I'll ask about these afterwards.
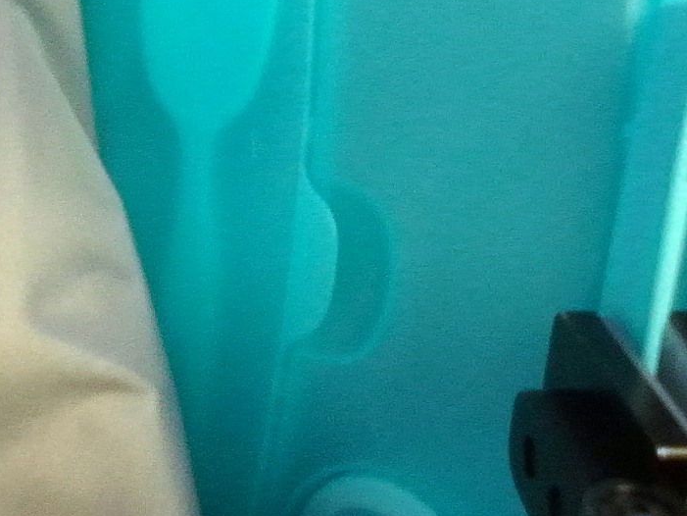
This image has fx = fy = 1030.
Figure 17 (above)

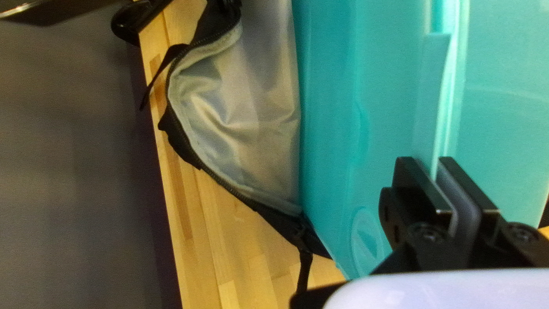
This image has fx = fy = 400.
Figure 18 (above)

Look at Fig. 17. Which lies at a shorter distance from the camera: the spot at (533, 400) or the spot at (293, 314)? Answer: the spot at (533, 400)
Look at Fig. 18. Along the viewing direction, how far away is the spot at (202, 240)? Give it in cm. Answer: 53.5 centimetres
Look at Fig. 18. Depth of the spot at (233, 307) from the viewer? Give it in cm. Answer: 49.1 centimetres
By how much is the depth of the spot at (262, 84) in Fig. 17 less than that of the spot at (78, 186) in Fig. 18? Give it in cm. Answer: 44.0 centimetres
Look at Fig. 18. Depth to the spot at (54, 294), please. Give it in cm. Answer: 55.1 centimetres
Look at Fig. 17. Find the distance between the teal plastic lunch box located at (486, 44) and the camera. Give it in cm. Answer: 17.8 centimetres
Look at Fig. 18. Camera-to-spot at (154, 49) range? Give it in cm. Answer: 62.8 centimetres
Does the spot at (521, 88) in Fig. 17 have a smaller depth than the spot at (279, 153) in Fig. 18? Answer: yes
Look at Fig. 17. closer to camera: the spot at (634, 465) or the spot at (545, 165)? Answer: the spot at (634, 465)
